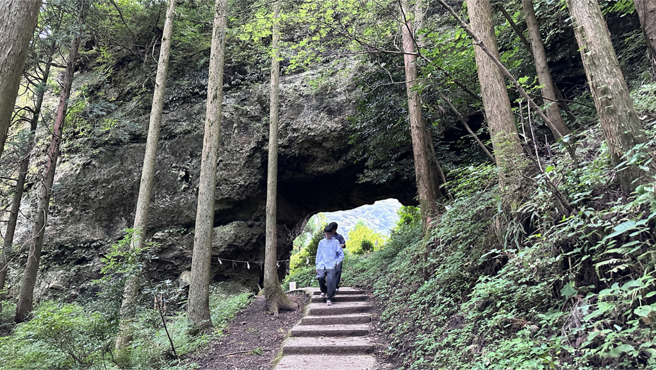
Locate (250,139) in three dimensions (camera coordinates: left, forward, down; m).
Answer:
(2.88, 12.11, -1.68)

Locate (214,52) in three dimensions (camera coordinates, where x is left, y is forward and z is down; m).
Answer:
(2.57, 7.45, -3.00)

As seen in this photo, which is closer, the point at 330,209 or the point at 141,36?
the point at 141,36

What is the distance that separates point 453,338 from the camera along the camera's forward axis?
3.29 metres

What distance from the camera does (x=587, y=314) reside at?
7.58 feet

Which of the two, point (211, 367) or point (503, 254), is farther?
point (211, 367)

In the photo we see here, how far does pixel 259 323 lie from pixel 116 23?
482 inches

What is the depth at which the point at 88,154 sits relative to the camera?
1225 cm

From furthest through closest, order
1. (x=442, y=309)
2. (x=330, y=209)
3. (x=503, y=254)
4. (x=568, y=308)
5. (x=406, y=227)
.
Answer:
(x=330, y=209) > (x=406, y=227) > (x=442, y=309) > (x=503, y=254) > (x=568, y=308)

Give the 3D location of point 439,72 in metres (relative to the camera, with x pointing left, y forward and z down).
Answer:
(-2.02, 5.95, -2.05)

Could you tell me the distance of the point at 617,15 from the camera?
709 cm

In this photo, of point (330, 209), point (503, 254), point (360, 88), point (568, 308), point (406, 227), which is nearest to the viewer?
point (568, 308)

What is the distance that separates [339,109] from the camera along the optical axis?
38.0 ft

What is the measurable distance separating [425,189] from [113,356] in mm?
5682

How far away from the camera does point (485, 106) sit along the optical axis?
14.8 ft

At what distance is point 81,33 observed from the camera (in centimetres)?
927

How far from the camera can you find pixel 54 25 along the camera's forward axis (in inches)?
386

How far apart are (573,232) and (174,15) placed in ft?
31.2

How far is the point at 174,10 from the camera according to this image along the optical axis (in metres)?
8.28

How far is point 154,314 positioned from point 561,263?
502 cm

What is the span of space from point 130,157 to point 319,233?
10.3m

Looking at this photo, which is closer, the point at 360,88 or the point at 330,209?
the point at 360,88

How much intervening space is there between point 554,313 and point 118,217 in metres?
13.2
